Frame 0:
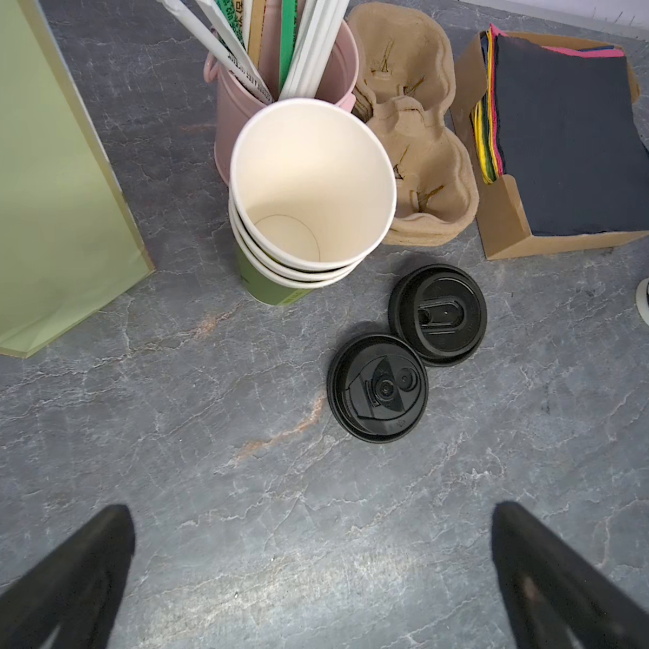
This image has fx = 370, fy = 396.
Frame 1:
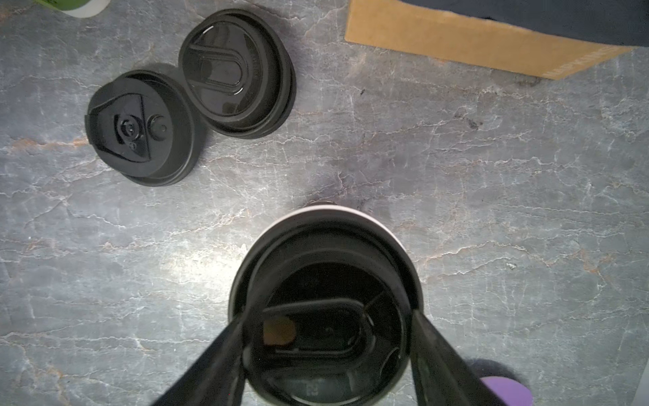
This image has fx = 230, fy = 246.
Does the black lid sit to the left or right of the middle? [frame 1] left
